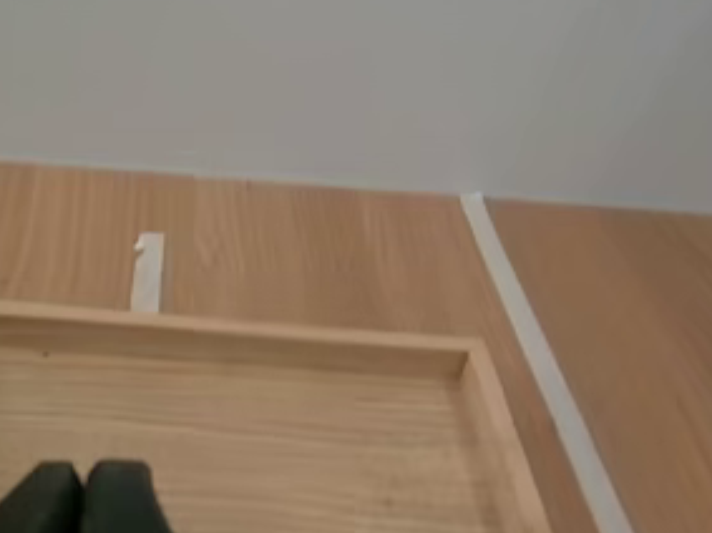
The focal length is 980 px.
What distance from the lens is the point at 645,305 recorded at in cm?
46.5

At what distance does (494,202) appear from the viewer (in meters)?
0.525

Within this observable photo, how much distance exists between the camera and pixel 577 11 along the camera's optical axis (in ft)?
1.566

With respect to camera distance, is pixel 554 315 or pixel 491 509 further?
pixel 554 315

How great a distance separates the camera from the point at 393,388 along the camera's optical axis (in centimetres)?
37.2

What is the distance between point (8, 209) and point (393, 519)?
0.785 ft

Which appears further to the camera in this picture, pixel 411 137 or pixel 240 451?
pixel 411 137

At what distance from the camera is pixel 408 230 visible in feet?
1.596

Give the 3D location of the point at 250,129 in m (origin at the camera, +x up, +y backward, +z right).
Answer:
(0.069, -0.489, -0.054)

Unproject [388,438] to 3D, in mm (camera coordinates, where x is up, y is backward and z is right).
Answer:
(-60, -350, 10)

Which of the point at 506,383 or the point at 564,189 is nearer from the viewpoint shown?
the point at 506,383

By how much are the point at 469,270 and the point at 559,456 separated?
118 millimetres

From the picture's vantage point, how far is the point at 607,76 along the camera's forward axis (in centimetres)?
49.9

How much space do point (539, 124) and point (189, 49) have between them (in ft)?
0.590

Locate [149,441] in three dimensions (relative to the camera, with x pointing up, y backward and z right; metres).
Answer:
(-0.059, -0.327, -0.070)

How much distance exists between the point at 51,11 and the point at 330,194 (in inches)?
6.51

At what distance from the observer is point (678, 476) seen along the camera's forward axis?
0.374m

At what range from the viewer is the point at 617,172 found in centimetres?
53.1

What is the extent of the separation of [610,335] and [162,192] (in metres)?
0.217

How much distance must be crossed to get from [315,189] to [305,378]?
0.521 ft

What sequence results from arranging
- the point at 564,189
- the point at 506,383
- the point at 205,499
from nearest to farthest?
the point at 205,499
the point at 506,383
the point at 564,189

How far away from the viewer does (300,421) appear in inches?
13.75

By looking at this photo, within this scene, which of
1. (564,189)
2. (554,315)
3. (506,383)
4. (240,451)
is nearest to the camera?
(240,451)
